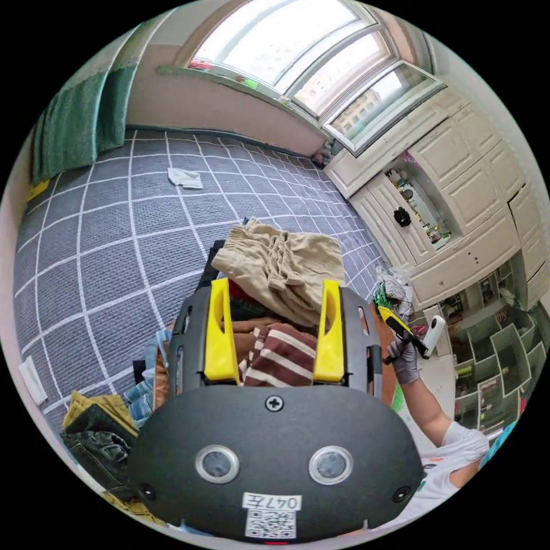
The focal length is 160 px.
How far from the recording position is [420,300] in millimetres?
2266

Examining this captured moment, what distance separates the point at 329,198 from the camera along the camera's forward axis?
7.341 ft

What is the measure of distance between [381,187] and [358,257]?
154.3 cm

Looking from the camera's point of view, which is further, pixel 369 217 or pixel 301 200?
pixel 369 217

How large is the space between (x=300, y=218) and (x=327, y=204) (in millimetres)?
925

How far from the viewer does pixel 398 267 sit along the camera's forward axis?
240.8 cm

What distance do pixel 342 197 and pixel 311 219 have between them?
61.95 inches

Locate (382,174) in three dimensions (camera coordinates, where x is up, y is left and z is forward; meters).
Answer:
(1.847, -1.870, 2.103)

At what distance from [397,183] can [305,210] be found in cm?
222.6

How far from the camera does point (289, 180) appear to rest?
5.722ft

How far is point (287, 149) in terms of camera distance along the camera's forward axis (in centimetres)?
205.4

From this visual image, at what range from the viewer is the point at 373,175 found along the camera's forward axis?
7.068ft

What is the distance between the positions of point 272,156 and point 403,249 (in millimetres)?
2616

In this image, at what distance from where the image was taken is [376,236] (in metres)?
2.596

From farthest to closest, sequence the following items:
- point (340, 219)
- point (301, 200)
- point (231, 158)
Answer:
point (340, 219) > point (301, 200) > point (231, 158)

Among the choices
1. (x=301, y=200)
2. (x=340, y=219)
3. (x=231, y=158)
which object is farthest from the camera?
(x=340, y=219)

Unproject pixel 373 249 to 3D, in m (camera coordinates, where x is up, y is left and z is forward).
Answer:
(0.525, -1.682, 2.488)

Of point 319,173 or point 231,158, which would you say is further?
point 319,173

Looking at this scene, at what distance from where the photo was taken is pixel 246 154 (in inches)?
56.93

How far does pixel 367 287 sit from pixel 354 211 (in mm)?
1667

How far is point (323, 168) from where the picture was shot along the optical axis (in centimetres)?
273.1

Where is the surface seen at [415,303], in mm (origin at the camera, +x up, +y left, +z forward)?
(-445, -2621, 2347)
